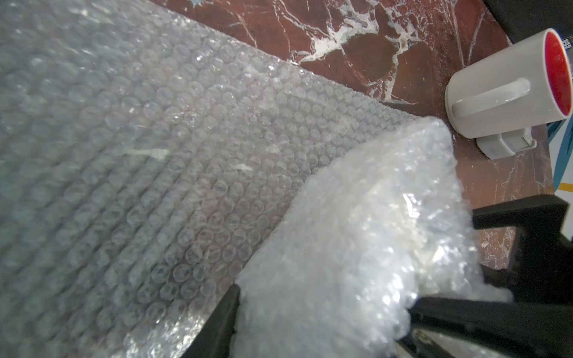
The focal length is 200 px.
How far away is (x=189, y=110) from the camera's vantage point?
125mm

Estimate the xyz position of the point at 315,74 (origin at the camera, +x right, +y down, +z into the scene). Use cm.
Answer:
(2.6, -8.2, 17.0)

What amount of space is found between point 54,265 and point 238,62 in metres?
0.146

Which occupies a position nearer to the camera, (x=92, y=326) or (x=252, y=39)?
(x=92, y=326)

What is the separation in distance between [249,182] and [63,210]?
94 millimetres

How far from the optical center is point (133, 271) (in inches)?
4.23

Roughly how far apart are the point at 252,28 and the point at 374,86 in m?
0.126

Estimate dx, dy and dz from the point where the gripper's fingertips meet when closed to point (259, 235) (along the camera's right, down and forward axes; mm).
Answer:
(-18, -13, 42)

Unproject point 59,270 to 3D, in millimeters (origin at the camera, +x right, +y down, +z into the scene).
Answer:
(-108, 41, 96)

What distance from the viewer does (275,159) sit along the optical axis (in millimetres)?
148

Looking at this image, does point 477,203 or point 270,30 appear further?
point 477,203

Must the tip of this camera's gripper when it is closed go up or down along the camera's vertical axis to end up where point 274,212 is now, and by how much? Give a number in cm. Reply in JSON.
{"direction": "up", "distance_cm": 2.7}

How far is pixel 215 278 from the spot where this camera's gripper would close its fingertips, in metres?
0.053

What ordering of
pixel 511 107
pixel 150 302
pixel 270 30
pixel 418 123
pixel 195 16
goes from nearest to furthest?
pixel 418 123 → pixel 150 302 → pixel 195 16 → pixel 270 30 → pixel 511 107

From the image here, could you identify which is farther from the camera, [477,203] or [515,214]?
[477,203]

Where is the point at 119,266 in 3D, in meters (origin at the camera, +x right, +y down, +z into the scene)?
(-0.087, 0.044, 0.105)

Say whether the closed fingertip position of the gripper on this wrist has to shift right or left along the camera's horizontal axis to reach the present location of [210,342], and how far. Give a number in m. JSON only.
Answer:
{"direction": "left", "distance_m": 0.023}

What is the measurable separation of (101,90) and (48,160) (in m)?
0.041

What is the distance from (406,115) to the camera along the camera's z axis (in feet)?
0.709

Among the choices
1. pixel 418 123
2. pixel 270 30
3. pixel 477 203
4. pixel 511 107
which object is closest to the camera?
pixel 418 123

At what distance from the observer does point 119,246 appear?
0.106 metres

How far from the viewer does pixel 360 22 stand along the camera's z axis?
198 millimetres

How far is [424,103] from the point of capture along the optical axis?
23.5 cm

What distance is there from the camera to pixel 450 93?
24.4 centimetres

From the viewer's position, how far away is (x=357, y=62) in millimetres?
193

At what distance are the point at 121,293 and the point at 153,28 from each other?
141mm

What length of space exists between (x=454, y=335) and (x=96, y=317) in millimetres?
158
